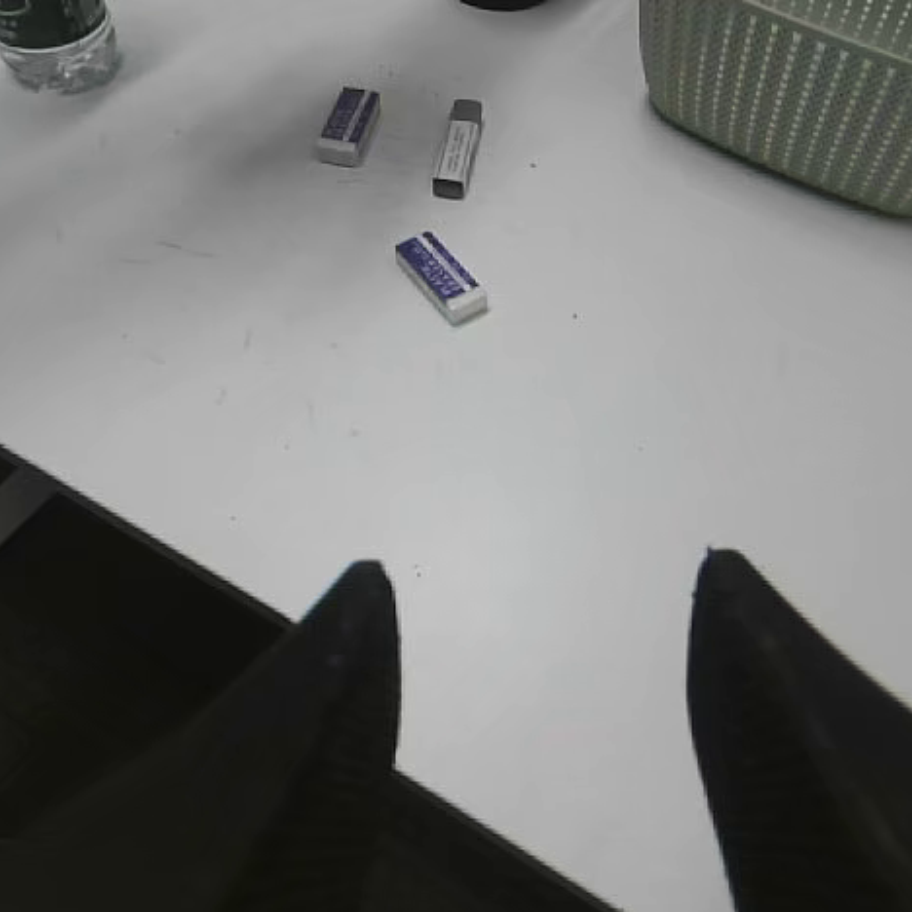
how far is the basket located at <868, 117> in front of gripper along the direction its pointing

about 35.5 centimetres

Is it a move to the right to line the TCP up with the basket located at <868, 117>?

yes

